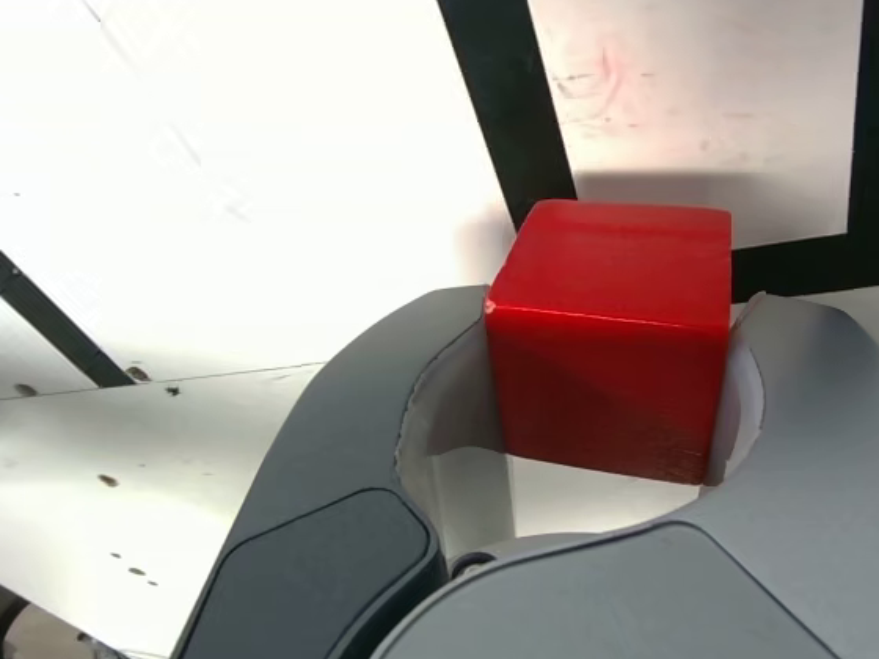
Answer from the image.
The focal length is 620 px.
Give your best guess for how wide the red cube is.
39 mm

